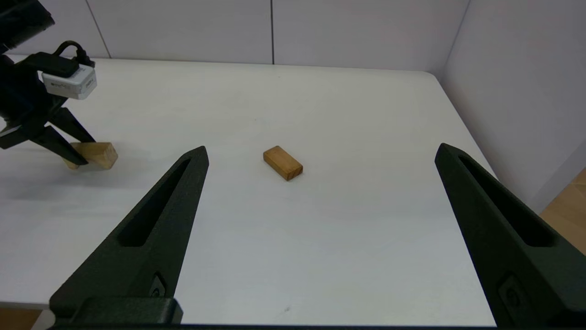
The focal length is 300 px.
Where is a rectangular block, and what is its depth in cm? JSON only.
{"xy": [277, 158], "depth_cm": 43.1}
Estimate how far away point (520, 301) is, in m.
0.074
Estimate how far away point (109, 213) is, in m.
0.377
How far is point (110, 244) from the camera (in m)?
0.074
